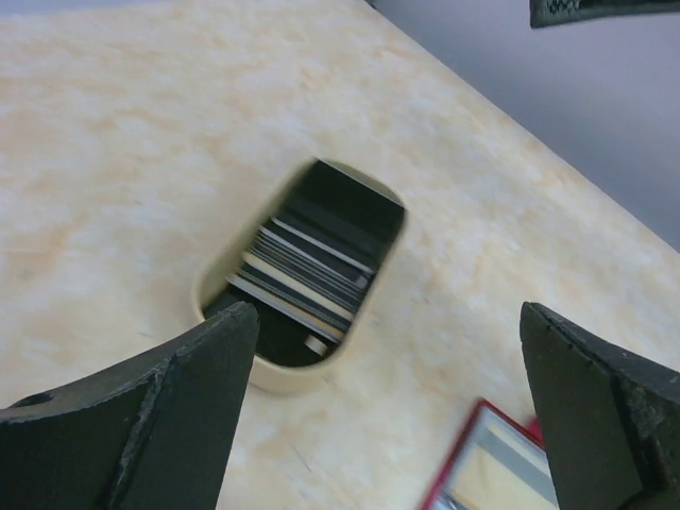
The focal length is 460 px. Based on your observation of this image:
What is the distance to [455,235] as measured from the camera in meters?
0.433

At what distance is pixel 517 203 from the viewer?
0.490 metres

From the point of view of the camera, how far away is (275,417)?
290mm

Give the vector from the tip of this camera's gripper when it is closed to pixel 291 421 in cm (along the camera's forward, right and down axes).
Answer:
(14.3, -4.5, 8.5)

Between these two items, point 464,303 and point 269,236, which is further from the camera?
point 464,303

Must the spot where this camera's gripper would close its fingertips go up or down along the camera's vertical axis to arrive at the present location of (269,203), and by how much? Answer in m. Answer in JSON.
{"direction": "up", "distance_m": 0.057}

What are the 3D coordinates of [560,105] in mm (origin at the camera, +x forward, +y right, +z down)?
(618, 312, -211)

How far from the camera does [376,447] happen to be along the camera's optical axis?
0.965 ft

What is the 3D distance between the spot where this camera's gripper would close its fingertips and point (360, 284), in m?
0.190

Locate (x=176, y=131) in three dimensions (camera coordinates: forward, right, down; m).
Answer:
(0.416, -0.141, -0.108)

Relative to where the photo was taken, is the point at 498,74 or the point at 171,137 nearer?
the point at 171,137

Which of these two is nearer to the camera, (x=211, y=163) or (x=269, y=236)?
(x=269, y=236)

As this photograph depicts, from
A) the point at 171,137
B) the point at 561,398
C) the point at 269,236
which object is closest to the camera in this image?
the point at 561,398

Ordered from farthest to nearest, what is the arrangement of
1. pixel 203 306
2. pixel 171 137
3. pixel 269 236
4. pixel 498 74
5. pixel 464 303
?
pixel 498 74
pixel 171 137
pixel 464 303
pixel 269 236
pixel 203 306

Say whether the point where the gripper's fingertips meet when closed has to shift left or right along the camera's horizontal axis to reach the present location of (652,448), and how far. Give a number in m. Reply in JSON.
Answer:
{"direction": "right", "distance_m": 0.036}

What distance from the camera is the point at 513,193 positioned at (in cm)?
49.9

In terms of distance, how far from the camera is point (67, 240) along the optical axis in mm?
327

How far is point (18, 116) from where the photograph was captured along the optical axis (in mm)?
380

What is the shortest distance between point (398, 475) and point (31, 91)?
1.353 ft

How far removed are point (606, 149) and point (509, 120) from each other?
14.5cm

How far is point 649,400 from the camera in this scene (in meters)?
0.072

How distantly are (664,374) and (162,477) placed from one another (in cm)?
10.0

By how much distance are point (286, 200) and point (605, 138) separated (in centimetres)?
48.1

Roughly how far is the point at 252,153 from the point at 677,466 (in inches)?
15.85

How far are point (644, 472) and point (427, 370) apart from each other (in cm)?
26.9

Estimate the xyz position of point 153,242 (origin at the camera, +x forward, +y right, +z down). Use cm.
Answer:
(34.3, -13.2, -0.9)

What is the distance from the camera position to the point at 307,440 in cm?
28.7
